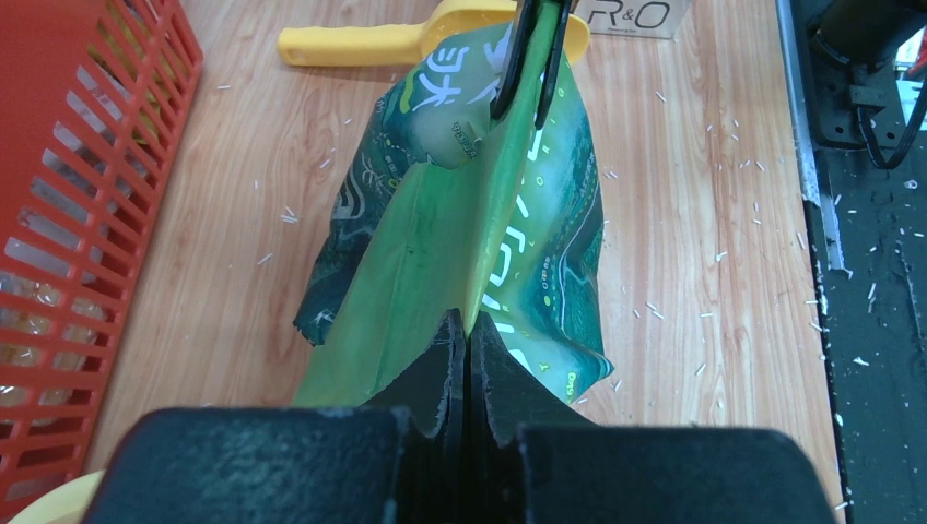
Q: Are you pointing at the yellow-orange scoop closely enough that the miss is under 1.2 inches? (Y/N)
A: N
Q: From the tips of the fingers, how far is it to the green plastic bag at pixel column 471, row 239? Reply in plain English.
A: Approximately 1.0 inches.
